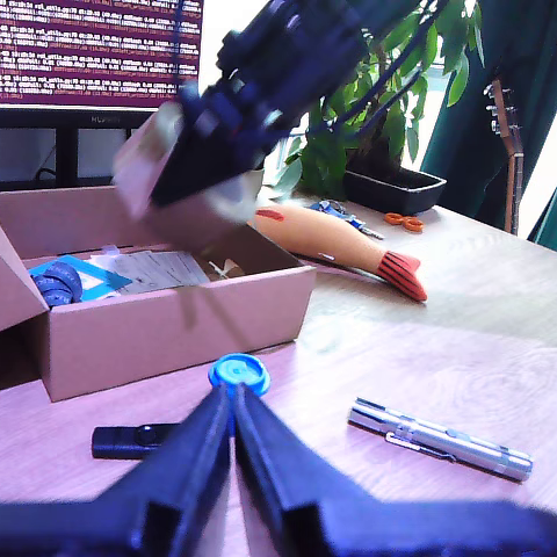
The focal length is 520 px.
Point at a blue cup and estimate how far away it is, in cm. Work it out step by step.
Location: (239, 371)
Edges: (211, 365), (269, 378)
Apparent size = √((269 − 211)² + (378 − 365)²) = 59 px
Actual size ≈ 3.5 cm
Distance from the camera = focal length × actual size ÷ apparent size = 520 × 3.5 ÷ 59 = 30.8 cm
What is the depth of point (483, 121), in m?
1.098
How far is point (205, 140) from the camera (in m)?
0.317
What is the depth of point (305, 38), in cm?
28.0
